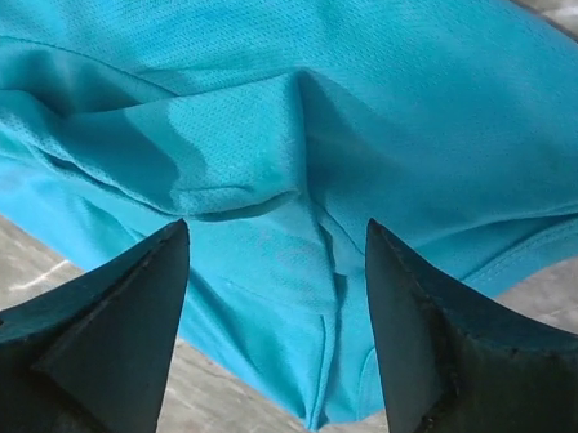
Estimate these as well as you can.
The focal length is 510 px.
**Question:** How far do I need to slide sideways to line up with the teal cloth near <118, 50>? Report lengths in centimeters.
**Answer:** 5.6 centimeters left.

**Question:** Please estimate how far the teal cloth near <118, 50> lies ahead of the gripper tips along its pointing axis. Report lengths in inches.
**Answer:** About 2.5 inches.

